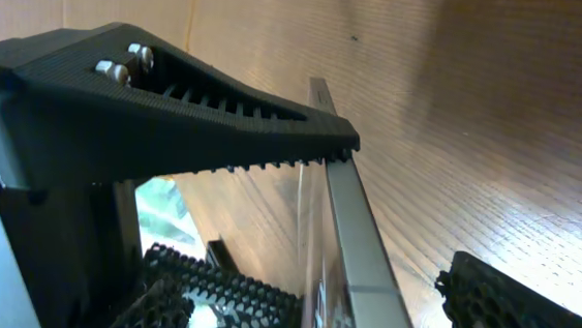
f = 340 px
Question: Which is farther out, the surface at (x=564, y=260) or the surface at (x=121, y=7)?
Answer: The surface at (x=121, y=7)

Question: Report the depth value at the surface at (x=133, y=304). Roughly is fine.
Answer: 3 in

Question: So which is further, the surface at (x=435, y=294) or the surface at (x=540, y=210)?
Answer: The surface at (x=435, y=294)

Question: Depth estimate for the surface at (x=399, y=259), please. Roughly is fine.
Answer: 9 in

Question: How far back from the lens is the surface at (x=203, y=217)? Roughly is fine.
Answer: 25 in

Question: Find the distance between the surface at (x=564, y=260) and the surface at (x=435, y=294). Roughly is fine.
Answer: 3 in

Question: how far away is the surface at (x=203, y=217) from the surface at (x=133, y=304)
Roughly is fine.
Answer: 22 in

